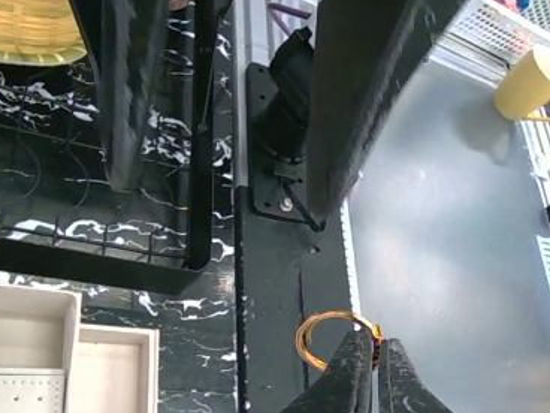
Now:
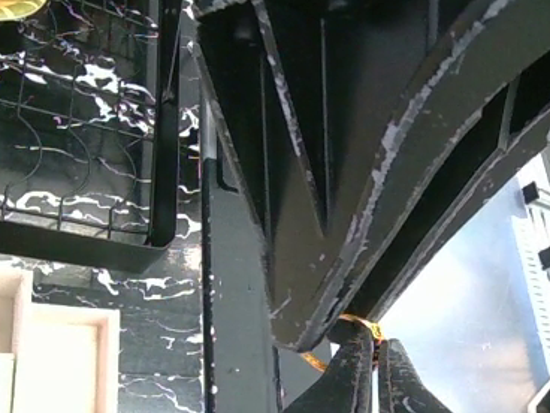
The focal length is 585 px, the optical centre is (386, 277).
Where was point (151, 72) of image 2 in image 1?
[187, 106]
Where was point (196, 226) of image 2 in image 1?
[229, 250]
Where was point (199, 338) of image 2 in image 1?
[233, 356]
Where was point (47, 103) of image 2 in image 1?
[92, 139]
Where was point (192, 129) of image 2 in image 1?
[225, 159]
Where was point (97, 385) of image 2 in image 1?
[139, 400]
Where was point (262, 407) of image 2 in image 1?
out of view
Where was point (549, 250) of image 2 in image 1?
out of view
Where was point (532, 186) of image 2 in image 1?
out of view
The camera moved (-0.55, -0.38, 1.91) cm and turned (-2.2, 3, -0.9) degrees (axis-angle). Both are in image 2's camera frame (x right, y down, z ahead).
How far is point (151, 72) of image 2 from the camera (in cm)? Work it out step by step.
Match in image 1: (187, 106)
Lens distortion: small
Corrected for the turn = (187, 106) rotated by (2.2, -3, 0.9) degrees = (152, 74)
Disparity in y = 74 - 72 = 2 px, too small to triangulate
Depth by eye ~ 55.5 cm
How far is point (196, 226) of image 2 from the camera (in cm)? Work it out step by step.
Match in image 1: (229, 250)
Lens distortion: small
Corrected for the turn = (229, 250) rotated by (2.2, -3, 0.9) degrees = (196, 224)
Disparity in y = 224 - 226 = -2 px, too small to triangulate
Depth by eye ~ 52.2 cm
